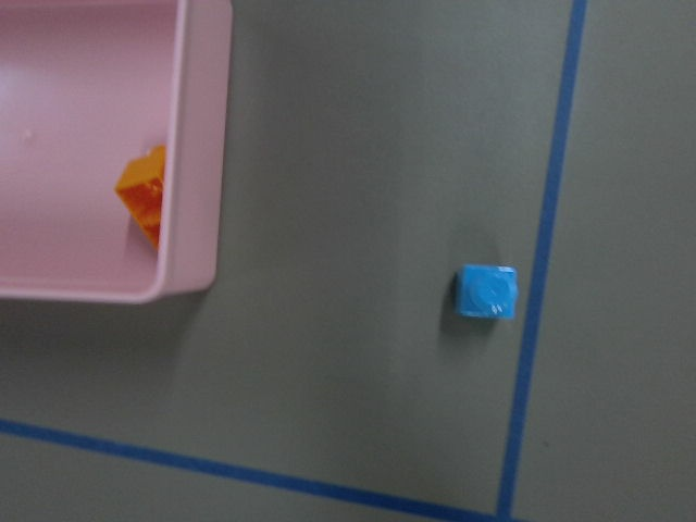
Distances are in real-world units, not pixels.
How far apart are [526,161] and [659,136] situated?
0.091 metres

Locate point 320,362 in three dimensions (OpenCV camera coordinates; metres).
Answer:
(-0.020, 0.072, 0.352)

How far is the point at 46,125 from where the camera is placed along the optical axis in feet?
1.264

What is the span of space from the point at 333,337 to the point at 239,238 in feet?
0.323

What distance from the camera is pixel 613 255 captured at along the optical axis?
0.341m

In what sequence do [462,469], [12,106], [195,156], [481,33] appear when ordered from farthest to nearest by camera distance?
1. [12,106]
2. [481,33]
3. [462,469]
4. [195,156]

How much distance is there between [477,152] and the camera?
1.164 ft

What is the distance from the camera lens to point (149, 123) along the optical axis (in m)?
0.378

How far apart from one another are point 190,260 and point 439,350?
0.175m

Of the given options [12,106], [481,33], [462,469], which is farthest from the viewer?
[12,106]

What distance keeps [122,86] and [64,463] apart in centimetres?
28.3

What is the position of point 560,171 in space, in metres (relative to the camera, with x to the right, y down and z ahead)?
(0.146, -0.061, 0.349)

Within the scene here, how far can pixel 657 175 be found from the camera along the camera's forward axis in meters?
0.343

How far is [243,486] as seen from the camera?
0.349 meters

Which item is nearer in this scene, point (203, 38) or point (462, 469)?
point (203, 38)

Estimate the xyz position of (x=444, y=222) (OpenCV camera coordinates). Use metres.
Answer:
(0.067, -0.026, 0.353)

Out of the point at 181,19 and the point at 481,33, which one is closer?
the point at 181,19

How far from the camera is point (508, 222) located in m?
0.349

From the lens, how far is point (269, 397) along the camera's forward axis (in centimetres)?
35.3

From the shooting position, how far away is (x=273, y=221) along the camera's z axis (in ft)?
1.194

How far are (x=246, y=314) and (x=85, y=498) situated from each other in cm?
17.5

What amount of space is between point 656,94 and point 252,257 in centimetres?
30.5

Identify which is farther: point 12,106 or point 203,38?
point 12,106
